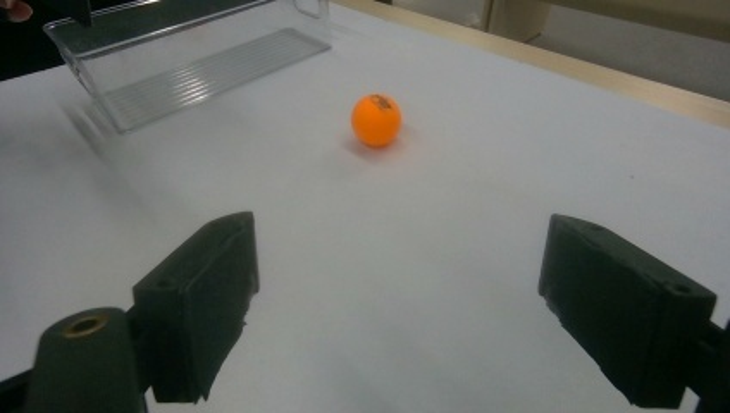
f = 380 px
Find the depth of the spot at pixel x=527, y=343. Reply in plain English. I'd estimate 19.4 centimetres.
Hey, which is nearer the camera, the spot at pixel x=288, y=241 or the spot at pixel x=474, y=147? Reply in plain English. The spot at pixel x=288, y=241.
What's the camera's distance to the spot at pixel x=346, y=272? Reply in plain English. The depth is 22.8 centimetres.
Along the viewing direction, how far away is the spot at pixel x=481, y=219? Reply in plain English. Roughly 25.4 centimetres.
